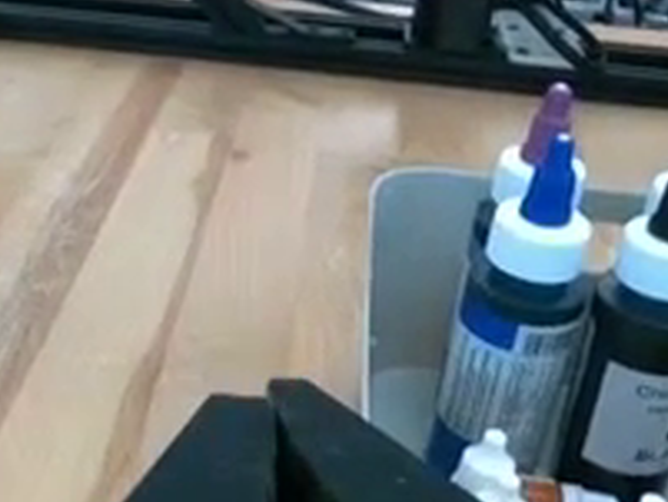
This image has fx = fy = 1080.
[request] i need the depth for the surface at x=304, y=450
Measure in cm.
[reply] Approximately 9 centimeters
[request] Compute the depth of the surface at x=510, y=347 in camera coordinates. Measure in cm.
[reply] Approximately 33 centimeters
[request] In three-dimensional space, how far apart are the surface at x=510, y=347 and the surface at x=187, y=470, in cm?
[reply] Approximately 26 centimeters
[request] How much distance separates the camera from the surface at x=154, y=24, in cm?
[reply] Approximately 72 centimeters
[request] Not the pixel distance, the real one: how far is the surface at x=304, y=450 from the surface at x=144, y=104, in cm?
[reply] Approximately 57 centimeters
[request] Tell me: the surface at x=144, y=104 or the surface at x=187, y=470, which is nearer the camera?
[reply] The surface at x=187, y=470
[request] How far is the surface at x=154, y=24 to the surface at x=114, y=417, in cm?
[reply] Approximately 41 centimeters
